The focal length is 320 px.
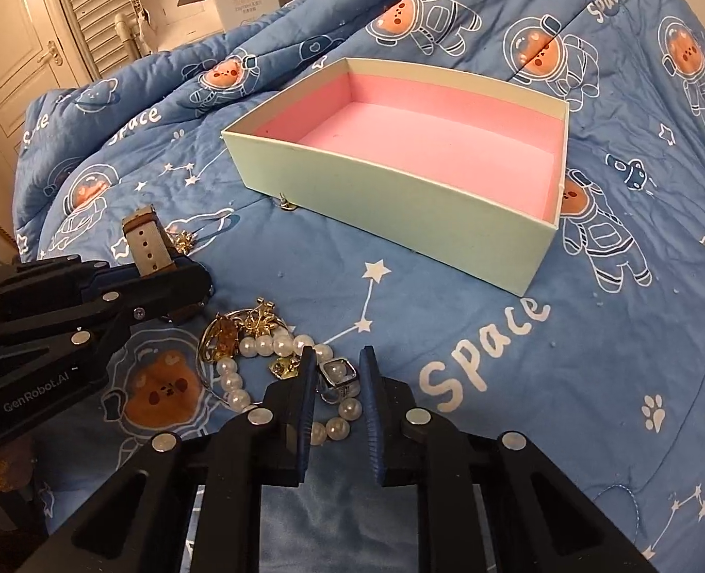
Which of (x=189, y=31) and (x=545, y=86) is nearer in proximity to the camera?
(x=545, y=86)

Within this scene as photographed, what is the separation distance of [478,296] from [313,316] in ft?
0.263

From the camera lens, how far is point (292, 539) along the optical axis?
9.2 centimetres

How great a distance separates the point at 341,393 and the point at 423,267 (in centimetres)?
7.5

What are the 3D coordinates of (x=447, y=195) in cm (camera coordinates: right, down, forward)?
(4.0, -3.7, 12.3)

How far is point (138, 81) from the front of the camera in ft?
0.786

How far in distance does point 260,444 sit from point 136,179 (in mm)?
274

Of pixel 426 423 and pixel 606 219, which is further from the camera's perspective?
pixel 606 219

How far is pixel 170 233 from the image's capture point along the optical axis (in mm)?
194

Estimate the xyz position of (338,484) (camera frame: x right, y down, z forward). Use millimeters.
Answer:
(-5, 76, 105)

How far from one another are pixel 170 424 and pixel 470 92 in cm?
29.4

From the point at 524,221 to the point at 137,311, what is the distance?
0.505 ft

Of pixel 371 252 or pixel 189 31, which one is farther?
pixel 189 31

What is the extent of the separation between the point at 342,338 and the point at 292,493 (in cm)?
7.2

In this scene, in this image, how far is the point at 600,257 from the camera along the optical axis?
145mm

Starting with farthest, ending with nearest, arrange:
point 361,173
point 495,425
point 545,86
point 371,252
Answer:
point 545,86 > point 371,252 > point 361,173 > point 495,425

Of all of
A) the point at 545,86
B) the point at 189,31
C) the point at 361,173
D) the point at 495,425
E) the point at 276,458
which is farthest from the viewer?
the point at 189,31

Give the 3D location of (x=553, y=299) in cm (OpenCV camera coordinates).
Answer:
(10.1, 0.7, 13.7)

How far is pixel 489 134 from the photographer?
21.9 cm

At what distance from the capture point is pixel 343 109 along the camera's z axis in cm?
26.7

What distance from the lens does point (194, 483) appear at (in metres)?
0.062

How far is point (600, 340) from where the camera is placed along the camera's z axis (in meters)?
0.121

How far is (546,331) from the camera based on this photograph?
12.9cm
